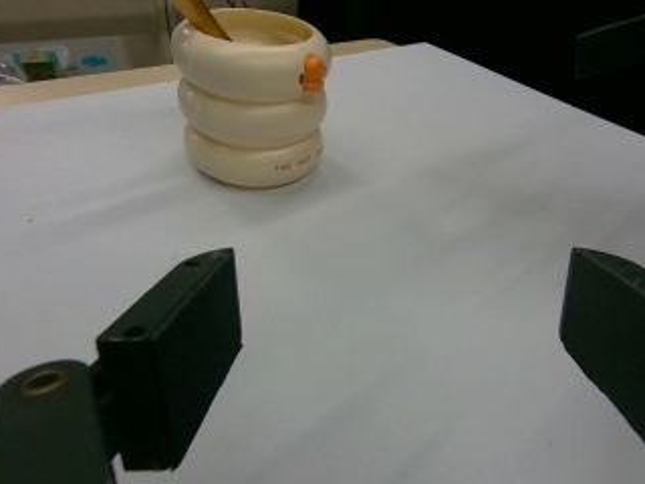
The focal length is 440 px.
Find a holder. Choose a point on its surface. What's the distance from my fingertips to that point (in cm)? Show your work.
Where the fingertips would meet: at (403, 271), depth ≈ 11.4 cm
Holder: at (250, 95), depth ≈ 26.6 cm
Ahead = object depth - fingertip depth = 26.6 - 11.4 = 15.2 cm
Right of the fingertips ≈ -8.0 cm
Down from the fingertips ≈ -9.7 cm
Straight-line distance = √(ahead² + right² + down²) = √(15.2² + (-8.0)² + (-9.7)²) = 19.7 cm
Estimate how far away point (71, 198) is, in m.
0.279
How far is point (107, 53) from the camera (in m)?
2.082
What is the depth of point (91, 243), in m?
0.253
